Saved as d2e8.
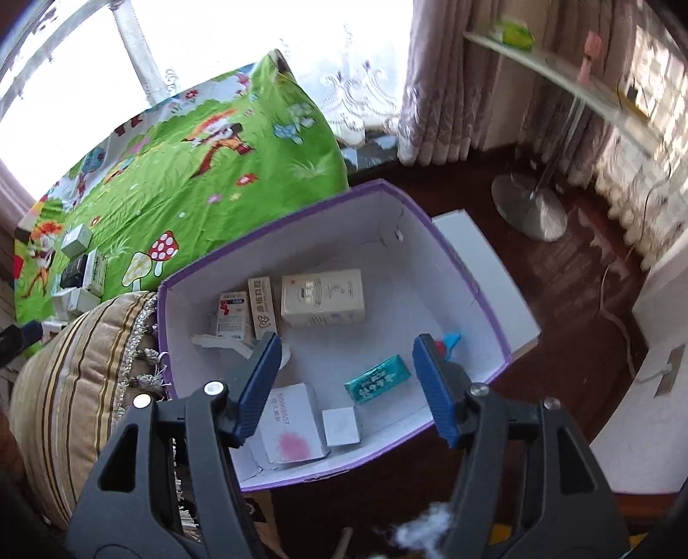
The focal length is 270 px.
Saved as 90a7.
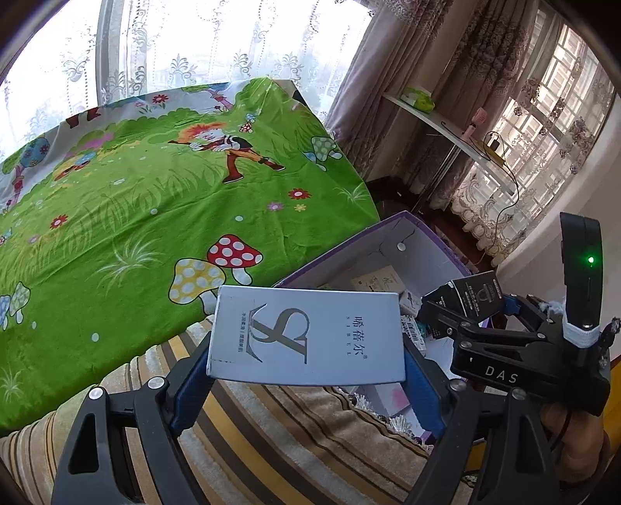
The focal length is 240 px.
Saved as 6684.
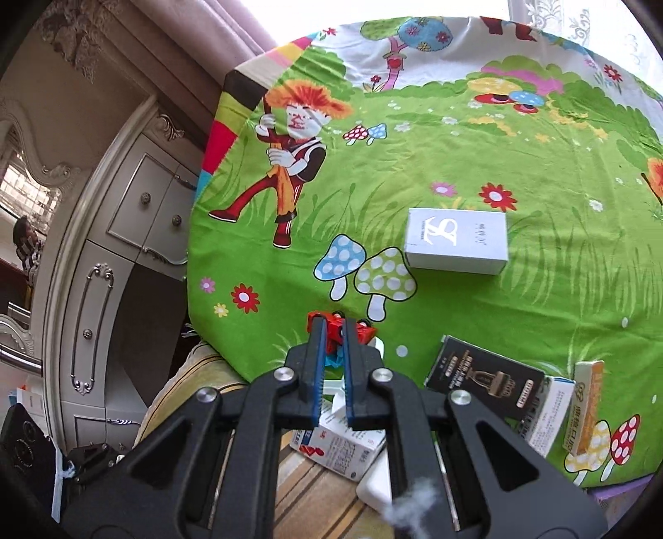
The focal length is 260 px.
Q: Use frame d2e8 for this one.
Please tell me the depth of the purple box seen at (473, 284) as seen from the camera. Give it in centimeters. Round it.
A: 22 cm
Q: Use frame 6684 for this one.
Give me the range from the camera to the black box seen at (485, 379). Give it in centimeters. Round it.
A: 16 cm
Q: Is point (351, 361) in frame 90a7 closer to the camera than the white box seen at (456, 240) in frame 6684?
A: yes
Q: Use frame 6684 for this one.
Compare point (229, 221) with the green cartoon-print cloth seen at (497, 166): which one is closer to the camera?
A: the green cartoon-print cloth seen at (497, 166)
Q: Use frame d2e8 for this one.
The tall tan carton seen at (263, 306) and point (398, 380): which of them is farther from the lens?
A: the tall tan carton seen at (263, 306)
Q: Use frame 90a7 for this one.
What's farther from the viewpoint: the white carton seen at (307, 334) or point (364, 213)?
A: point (364, 213)
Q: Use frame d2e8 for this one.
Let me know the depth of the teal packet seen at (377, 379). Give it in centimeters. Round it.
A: 27 cm
